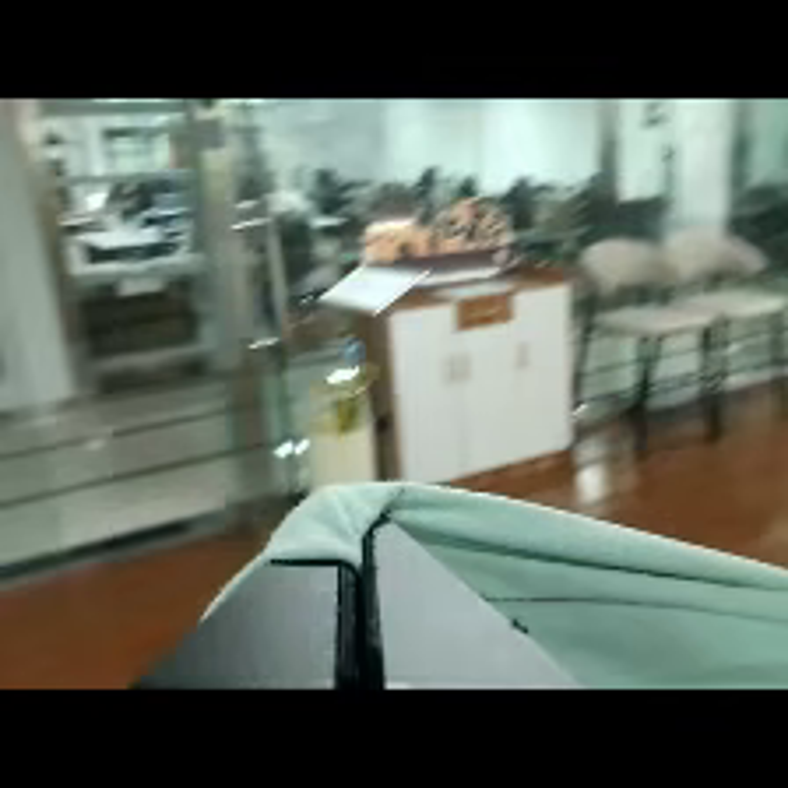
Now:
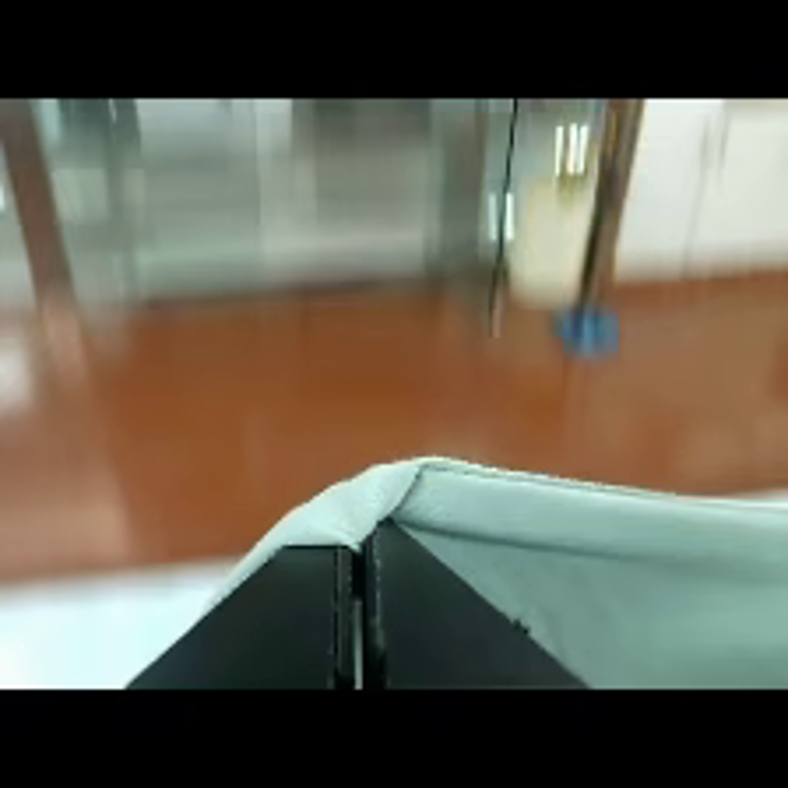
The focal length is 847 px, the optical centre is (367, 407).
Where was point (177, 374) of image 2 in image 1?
out of view
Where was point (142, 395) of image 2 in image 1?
out of view
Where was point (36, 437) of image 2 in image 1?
out of view
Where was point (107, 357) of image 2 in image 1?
out of view
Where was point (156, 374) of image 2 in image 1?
out of view
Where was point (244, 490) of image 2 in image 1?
out of view
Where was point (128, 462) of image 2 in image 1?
out of view
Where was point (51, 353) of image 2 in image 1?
out of view
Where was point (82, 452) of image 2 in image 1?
out of view
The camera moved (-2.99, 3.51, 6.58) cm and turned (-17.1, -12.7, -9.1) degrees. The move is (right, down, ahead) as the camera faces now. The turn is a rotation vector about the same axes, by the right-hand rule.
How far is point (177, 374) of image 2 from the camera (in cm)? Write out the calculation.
In image 1: out of view, so can't triangulate
Depth ≈ 124.5 cm
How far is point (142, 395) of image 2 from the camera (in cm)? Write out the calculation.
In image 1: out of view, so can't triangulate
Depth ≈ 119.5 cm
